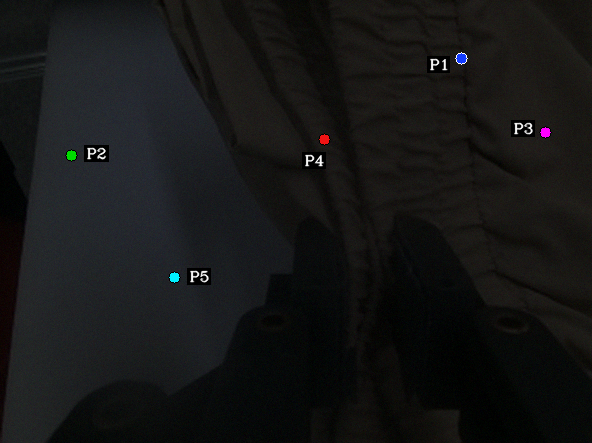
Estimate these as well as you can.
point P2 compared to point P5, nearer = point P5
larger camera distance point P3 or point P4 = point P3
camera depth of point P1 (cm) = 11.0
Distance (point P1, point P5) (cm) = 10.7
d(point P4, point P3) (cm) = 7.2
